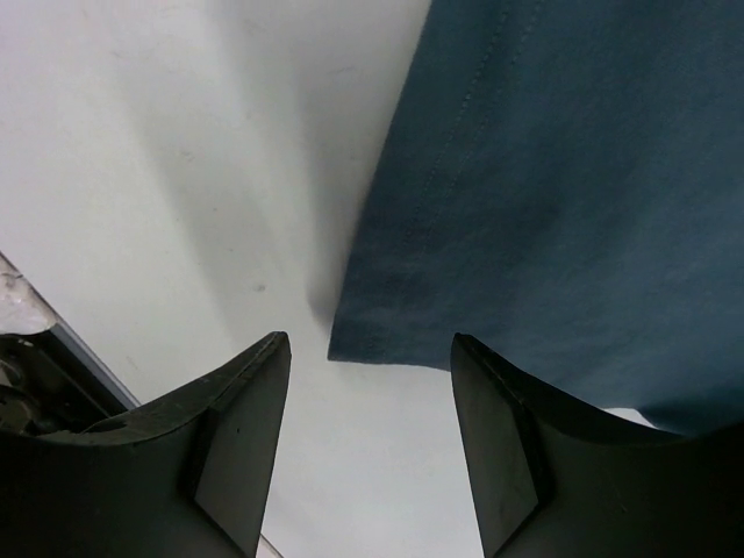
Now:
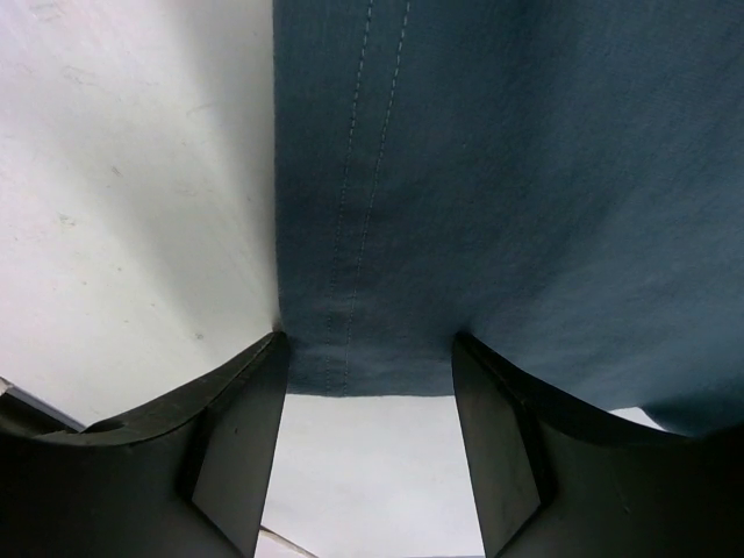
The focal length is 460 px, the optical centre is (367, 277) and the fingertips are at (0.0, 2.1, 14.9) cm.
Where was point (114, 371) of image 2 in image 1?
[167, 316]
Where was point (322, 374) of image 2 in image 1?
[365, 342]
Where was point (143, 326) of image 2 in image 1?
[214, 271]
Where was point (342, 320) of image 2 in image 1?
[400, 282]
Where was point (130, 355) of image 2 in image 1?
[190, 300]
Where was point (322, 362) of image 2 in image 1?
[367, 329]
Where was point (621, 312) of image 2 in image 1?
[640, 306]
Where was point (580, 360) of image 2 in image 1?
[596, 350]
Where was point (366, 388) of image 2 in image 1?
[402, 356]
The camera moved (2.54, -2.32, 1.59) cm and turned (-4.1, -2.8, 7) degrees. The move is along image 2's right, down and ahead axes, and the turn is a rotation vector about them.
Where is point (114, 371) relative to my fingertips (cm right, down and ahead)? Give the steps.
Same point in image 1: (167, 316)
Lens distortion: small
Without the rotation = (167, 316) rotated by (4.1, 2.8, -7) degrees = (198, 305)
Parallax in x = 198 - 114 = 84 px
Pixels from centre = 198 - 367 = -169 px
Depth = (focal length · move right - pixels from centre · move ahead) / parallax = (460 · 2.54 - (-169) · 1.59) / 84 = (1168.4 - (-268.71)) / 84 = 1437.11 / 84 = 17.1 cm
Right of the camera = (x - centre x) · depth / focal length = (114 - 367) · 17.1 / 460 = -9.4 cm
Down from the camera = (y - centre y) · depth / focal length = (371 - 277) · 17.1 / 460 = 3.5 cm
From the fingertips = (right, down, depth) - fingertips = (-9.4, 3.5, 17.1) - (0.0, 2.1, 14.9) = (-9.4, 1.4, 2.2) cm
Would closing now pinch that exact spot? no
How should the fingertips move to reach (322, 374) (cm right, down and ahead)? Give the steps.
Same point in image 1: (365, 342)
Lens distortion: small
Without the rotation = (365, 342) rotated by (4.1, 2.8, -7) degrees = (393, 307)
Parallax in x = 393 - 322 = 71 px
Pixels from centre = 393 - 367 = 26 px
Depth = (focal length · move right - pixels from centre · move ahead) / parallax = (460 · 2.54 - 26 · 1.59) / 71 = (1168.4 - 41.34) / 71 = 1127.06 / 71 = 15.9 cm
Right of the camera = (x - centre x) · depth / focal length = (322 - 367) · 15.9 / 460 = -1.6 cm
Down from the camera = (y - centre y) · depth / focal length = (374 - 277) · 15.9 / 460 = 3.4 cm
From the fingertips = (right, down, depth) - fingertips = (-1.6, 3.4, 15.9) - (0.0, 2.1, 14.9) = (-1.6, 1.3, 1.0) cm
Would closing now pinch that exact spot? maybe
